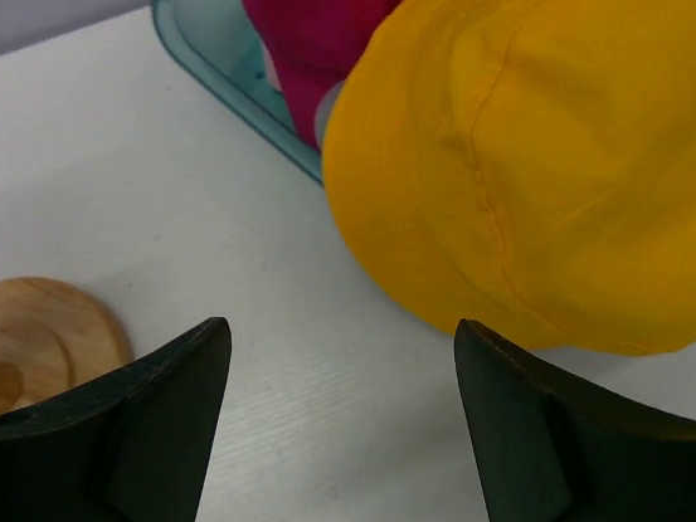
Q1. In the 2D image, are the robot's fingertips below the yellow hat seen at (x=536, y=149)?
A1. yes

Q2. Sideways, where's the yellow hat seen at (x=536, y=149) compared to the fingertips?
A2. right: 6.5 centimetres

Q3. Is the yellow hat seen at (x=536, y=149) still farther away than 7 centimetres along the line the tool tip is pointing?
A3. no

